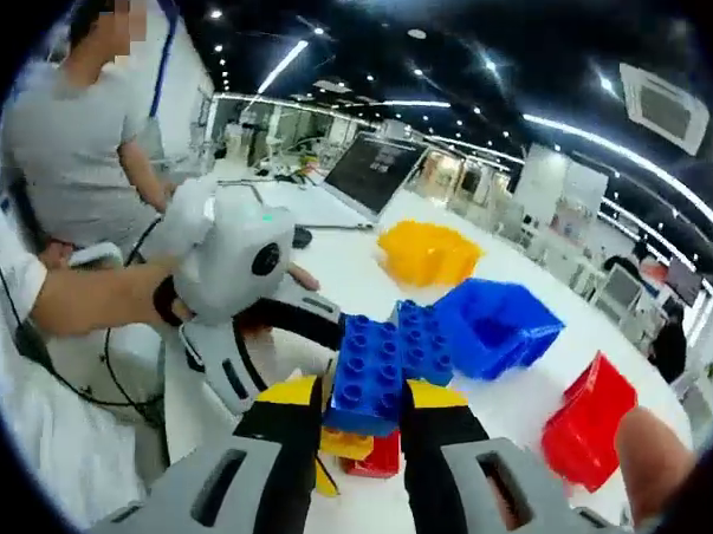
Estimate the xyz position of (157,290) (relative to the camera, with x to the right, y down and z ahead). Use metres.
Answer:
(-0.148, 0.018, 0.142)

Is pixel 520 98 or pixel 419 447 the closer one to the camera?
pixel 419 447

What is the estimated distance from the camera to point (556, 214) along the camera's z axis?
2.85m

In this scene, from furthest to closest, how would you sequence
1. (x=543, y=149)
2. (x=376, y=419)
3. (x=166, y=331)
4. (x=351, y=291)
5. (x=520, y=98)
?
1. (x=543, y=149)
2. (x=520, y=98)
3. (x=351, y=291)
4. (x=166, y=331)
5. (x=376, y=419)

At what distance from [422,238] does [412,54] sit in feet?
12.28

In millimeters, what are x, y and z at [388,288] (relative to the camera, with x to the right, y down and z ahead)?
(48, 33, 376)

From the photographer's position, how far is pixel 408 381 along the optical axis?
0.10 m

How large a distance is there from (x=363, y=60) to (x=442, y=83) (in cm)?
141.4

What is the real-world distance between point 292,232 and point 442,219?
95.3 centimetres

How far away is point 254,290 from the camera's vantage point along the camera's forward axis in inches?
5.69

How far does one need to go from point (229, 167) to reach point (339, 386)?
107.7 cm

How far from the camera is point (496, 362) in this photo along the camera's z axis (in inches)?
8.27

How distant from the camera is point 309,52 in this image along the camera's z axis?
316.0 centimetres

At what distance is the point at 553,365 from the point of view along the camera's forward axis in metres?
0.29

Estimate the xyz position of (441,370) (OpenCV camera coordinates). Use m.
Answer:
(0.041, 0.051, 0.109)

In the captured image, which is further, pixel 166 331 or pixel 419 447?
pixel 166 331

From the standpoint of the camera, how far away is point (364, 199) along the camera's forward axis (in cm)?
63.2

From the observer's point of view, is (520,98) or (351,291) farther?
(520,98)

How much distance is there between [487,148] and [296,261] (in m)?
5.80

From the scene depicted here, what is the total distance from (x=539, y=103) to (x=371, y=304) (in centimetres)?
403.3

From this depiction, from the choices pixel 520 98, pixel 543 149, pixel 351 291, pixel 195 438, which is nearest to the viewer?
pixel 195 438

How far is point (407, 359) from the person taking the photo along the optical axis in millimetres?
115

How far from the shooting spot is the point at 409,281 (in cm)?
41.0
